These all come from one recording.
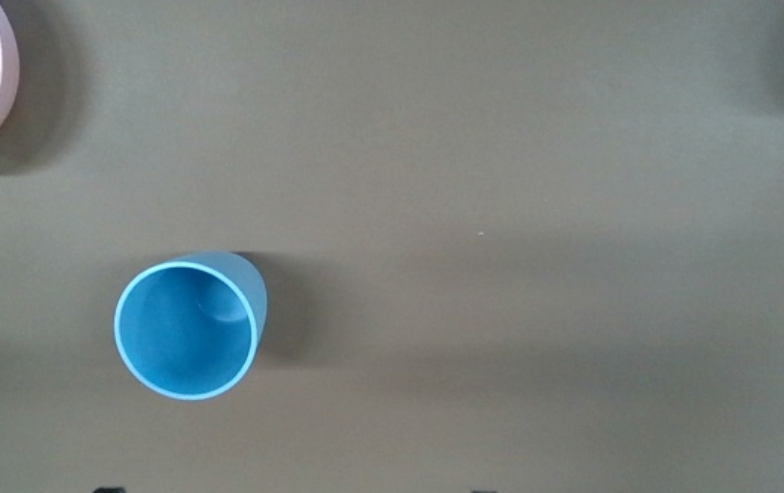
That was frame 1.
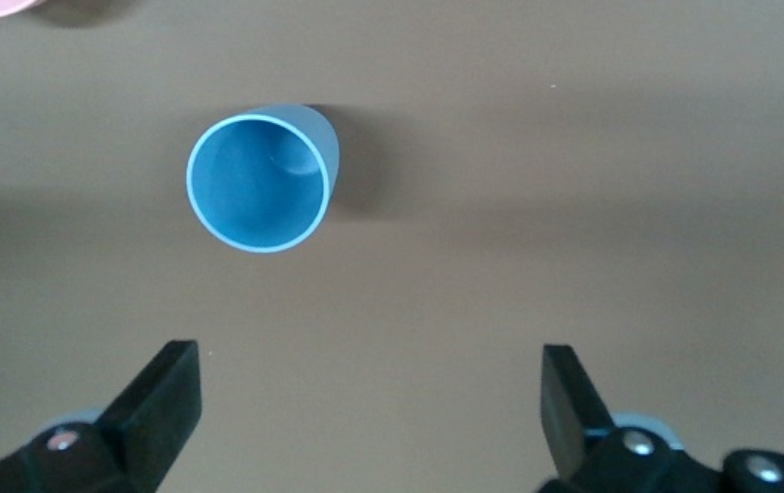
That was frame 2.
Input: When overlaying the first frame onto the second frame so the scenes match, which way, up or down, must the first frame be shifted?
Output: up
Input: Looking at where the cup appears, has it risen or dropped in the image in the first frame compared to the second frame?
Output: dropped
